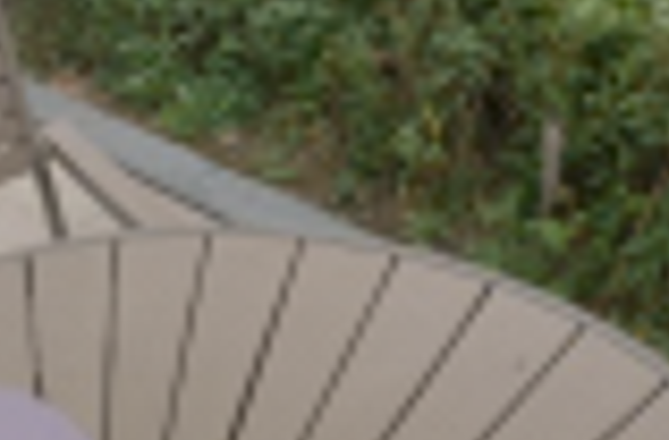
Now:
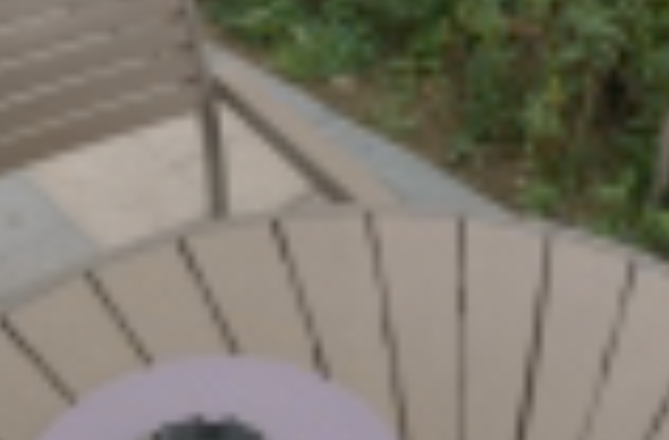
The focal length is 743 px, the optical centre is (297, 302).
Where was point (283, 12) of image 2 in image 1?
[167, 72]
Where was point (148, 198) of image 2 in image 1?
hidden
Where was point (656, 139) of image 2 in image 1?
[538, 151]
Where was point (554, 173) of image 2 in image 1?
[441, 200]
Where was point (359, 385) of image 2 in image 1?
[70, 402]
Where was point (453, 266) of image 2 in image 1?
[192, 280]
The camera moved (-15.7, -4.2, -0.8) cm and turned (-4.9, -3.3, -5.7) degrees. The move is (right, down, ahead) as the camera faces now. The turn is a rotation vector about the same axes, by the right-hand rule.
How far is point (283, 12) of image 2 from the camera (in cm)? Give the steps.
In image 1: (167, 72)
Lens distortion: too large to triangulate
Depth ~ 224.1 cm
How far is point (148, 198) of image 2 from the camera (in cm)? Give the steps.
In image 1: hidden, so can't triangulate
Depth ~ 176.5 cm
